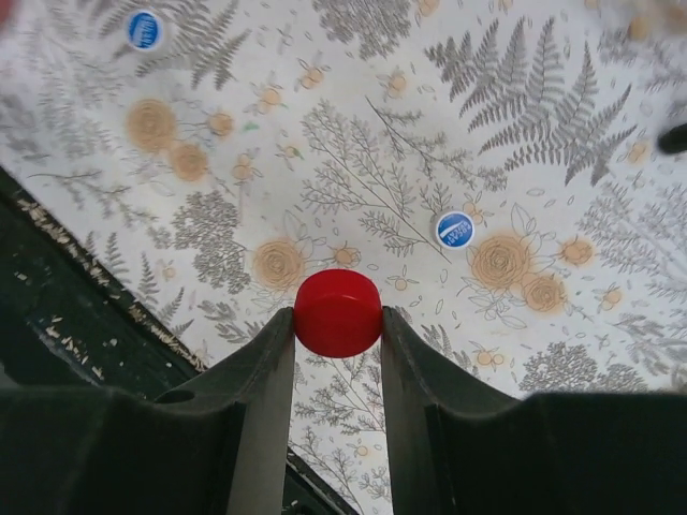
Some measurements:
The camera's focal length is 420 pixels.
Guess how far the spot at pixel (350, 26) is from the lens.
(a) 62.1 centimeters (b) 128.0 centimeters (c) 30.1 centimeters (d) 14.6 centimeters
c
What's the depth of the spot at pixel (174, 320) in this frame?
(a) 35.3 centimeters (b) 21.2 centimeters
a
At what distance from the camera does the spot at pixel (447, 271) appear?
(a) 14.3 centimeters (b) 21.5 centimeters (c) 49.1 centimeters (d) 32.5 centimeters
d
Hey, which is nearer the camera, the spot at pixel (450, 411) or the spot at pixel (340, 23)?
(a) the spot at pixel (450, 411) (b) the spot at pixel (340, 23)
a
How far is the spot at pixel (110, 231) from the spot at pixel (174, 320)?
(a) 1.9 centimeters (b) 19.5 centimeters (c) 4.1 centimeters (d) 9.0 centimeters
d
